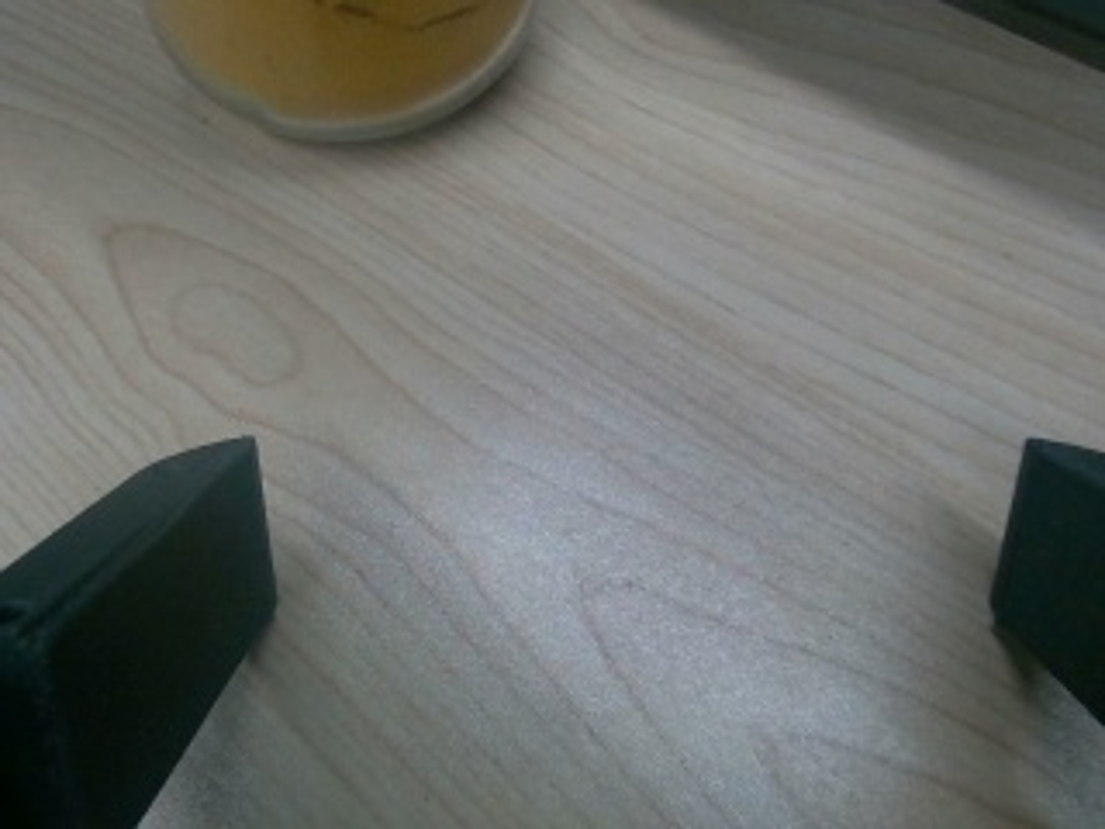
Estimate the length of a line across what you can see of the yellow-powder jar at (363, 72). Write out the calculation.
Physical span ~ 5.1 cm
Edges: (181, 72), (505, 72)
Apparent span = 505 - 181 = 324 px
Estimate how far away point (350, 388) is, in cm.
10.6
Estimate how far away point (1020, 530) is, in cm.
8.0
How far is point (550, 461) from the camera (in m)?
0.101
